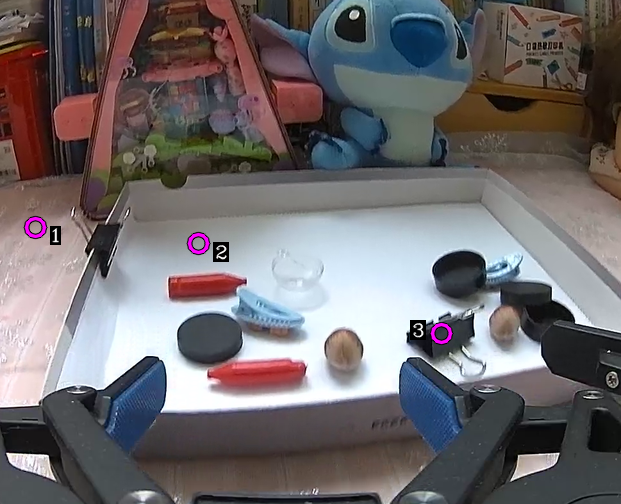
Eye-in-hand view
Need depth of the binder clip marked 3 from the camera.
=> 0.232 m
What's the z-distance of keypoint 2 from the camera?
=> 0.328 m
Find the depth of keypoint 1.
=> 0.338 m
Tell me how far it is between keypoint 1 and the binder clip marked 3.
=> 0.310 m
